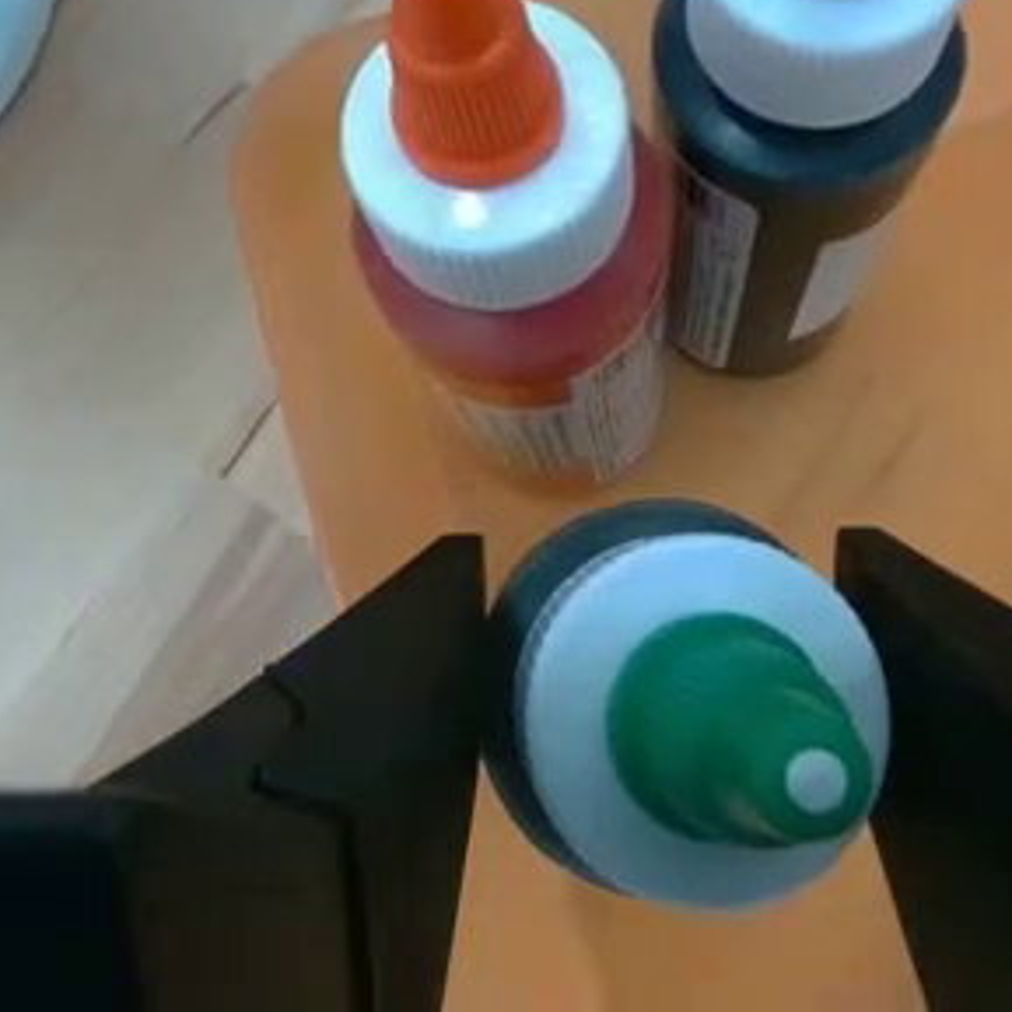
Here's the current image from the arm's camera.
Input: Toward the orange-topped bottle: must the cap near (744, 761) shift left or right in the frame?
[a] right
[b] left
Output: b
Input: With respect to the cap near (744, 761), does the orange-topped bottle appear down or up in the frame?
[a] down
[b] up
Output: b
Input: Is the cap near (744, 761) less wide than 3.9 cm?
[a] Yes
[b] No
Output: a
